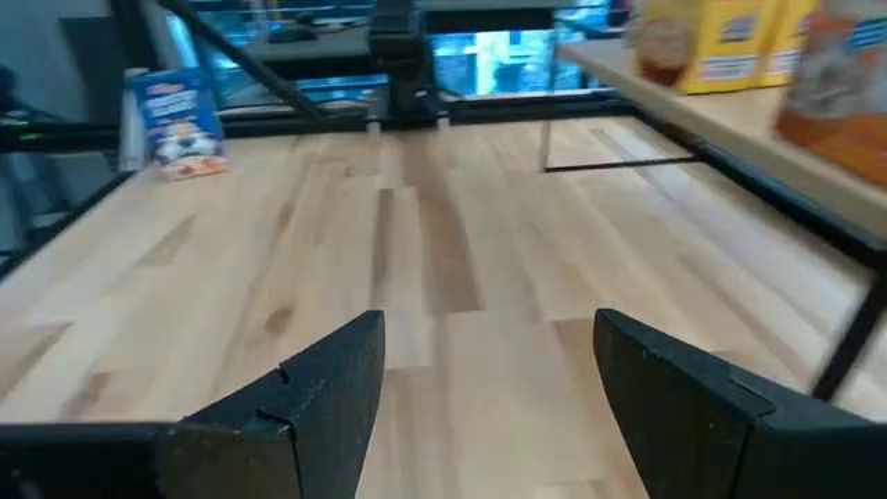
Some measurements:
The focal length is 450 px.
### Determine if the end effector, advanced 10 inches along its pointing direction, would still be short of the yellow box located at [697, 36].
No.

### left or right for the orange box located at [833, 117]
Right.

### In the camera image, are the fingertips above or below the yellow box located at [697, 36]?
Below.

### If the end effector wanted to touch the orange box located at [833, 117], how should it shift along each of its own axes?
Right: 5.7 inches; up: 1.7 inches; forward: 3.7 inches.

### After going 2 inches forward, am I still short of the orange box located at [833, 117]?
Yes.

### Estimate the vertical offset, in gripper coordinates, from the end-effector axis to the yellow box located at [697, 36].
Up: 3.2 inches.

